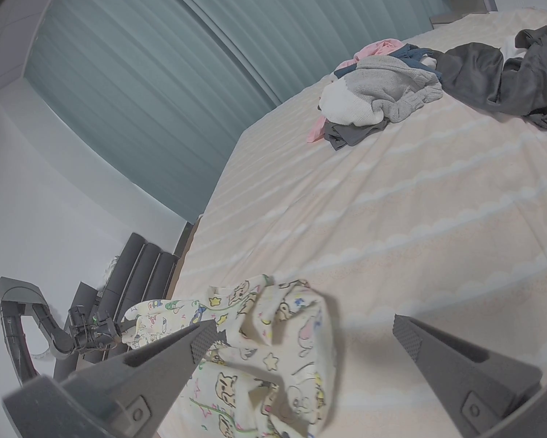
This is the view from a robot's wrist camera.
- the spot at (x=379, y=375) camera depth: 11.7 cm
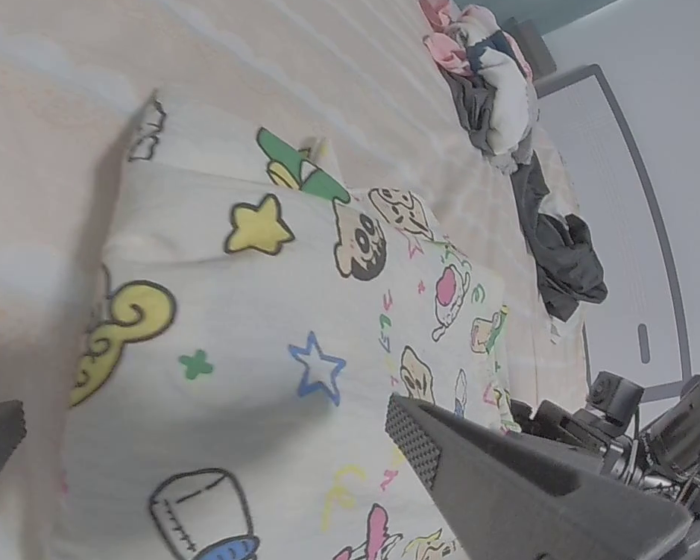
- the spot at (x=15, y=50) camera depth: 8.7 cm
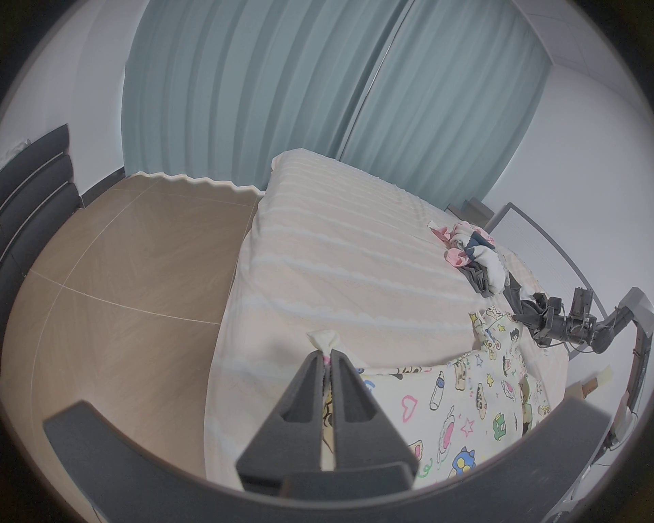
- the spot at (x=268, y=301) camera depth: 20.4 cm
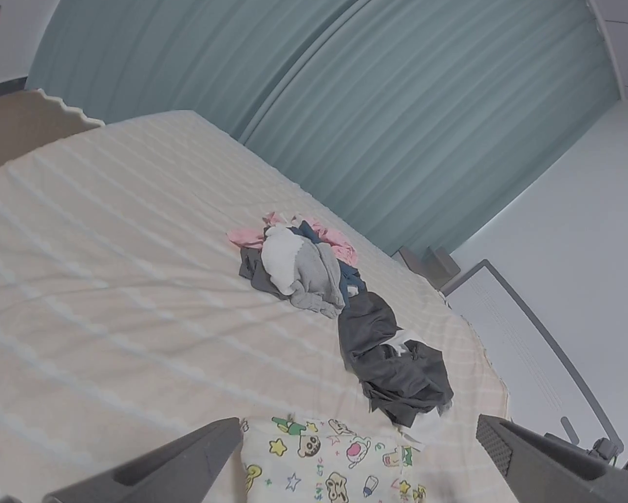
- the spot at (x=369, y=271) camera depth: 108.1 cm
